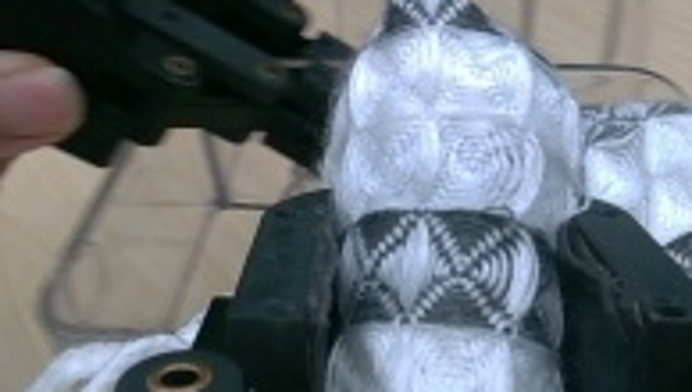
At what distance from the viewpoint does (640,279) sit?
78 millimetres

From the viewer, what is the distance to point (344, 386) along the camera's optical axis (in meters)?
0.08

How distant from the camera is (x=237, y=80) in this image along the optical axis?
16.2cm

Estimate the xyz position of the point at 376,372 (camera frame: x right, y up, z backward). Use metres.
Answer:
(0.003, -0.018, -0.081)

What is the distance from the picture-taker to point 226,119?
0.17 m

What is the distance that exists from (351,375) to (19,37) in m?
0.10

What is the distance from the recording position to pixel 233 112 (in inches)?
6.56

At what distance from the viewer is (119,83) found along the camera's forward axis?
156 mm

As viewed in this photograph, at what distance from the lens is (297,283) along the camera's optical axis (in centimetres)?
7.8

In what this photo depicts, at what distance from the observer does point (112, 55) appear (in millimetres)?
150

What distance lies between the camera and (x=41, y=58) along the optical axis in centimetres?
14.9

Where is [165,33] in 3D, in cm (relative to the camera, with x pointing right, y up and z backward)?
(-3.6, 3.2, -15.6)

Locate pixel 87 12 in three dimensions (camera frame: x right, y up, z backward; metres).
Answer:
(-0.048, 0.034, -0.145)
